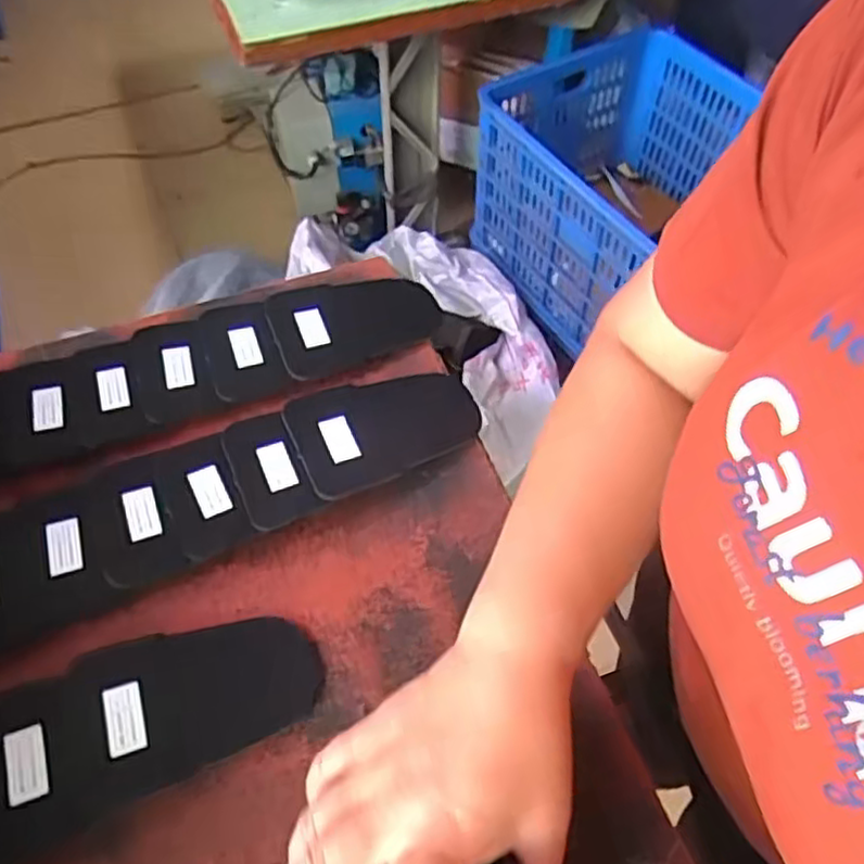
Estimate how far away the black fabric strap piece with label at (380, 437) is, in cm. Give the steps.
Endpoints: (299, 455), (471, 395)
True size: about 13.9 cm
Size in the image = sqrt((471 - 299)^2 + (455 - 395)^2) = 182 px
Focal length: about 750 px
Distance = focal length * true size / size in the image = 750 * 13.9 / 182 = 57.3 cm
